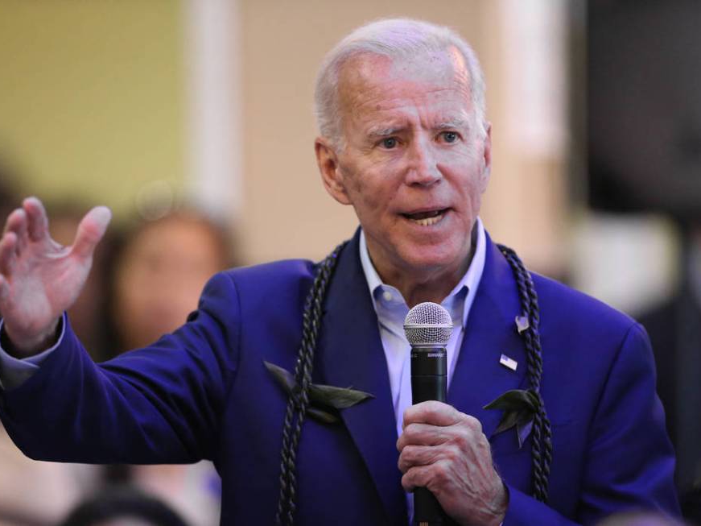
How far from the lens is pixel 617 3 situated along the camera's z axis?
10.4 metres

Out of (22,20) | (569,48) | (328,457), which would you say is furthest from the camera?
(22,20)

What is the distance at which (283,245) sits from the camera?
21.7 m

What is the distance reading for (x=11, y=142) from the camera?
20.4m

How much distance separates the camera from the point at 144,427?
6.00 meters

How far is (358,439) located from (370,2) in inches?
643

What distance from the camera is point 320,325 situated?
650 centimetres

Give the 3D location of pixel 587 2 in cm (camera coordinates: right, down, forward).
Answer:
(90, -98, 1043)

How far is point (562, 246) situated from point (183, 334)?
44.9 feet

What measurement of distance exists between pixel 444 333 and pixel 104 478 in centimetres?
494

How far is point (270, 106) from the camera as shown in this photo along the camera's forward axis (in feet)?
71.7

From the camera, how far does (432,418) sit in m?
5.31

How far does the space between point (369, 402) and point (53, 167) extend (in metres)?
14.6

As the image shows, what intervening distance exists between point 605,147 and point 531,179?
40.7 ft

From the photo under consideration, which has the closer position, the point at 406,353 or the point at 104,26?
the point at 406,353

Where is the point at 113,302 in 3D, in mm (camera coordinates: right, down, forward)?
(-989, 165, 11558)

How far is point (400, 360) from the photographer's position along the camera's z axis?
21.2 ft

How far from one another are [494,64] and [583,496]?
54.2 ft

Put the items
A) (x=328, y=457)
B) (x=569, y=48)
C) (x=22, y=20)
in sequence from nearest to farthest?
(x=328, y=457)
(x=569, y=48)
(x=22, y=20)

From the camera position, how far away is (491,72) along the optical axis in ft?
73.5

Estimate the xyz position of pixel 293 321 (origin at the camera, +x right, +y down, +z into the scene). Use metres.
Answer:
(-0.13, 0.14, 6.48)

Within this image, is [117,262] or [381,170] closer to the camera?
[381,170]

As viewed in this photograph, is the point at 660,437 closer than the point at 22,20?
Yes
